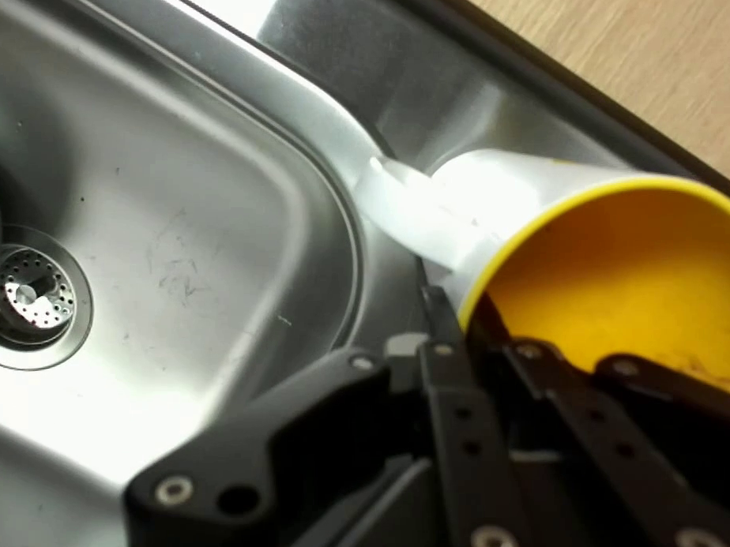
**From where this photo was taken, how far away is the surface at 130,312? Measure in inches.**
17.3 in.

**From where this photo was taken, how far away is the surface at 269,358? Measure in inches.**
17.5 in.

**From where this photo was taken, how far away is the surface at 163,402? Measure in inches.**
18.0 in.

**From where this photo was taken, how far away is the surface at 28,390? Measure in inches.**
18.0 in.

**From where this photo was taken, how far away is the surface at 85,131? Measure in inches.**
15.7 in.

